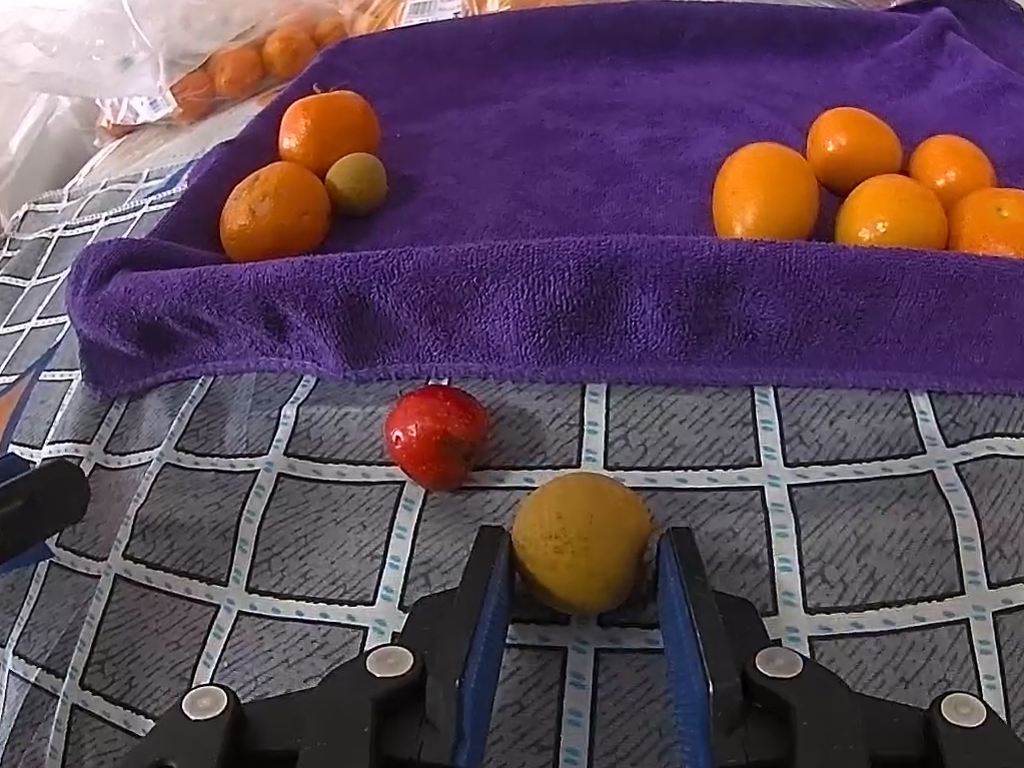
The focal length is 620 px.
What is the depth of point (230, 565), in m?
0.130
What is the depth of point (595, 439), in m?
0.147
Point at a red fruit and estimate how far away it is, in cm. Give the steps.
Position in the image: (438, 428)
Opposite edges: (409, 476), (459, 389)
Size in pixels = √((459 - 409)² + (476 - 389)²) = 100 px
True size ≈ 2.3 cm
Depth = focal length · true size / size in pixels = 620 · 2.3 / 100 = 14.3 cm
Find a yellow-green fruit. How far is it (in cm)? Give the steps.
Position in the image: (578, 537)
Opposite edges: (562, 610), (593, 472)
Size in pixels = √((593 - 562)² + (610 - 472)²) = 141 px
True size ≈ 2.7 cm
Depth = focal length · true size / size in pixels = 620 · 2.7 / 141 = 11.9 cm
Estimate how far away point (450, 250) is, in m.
0.139
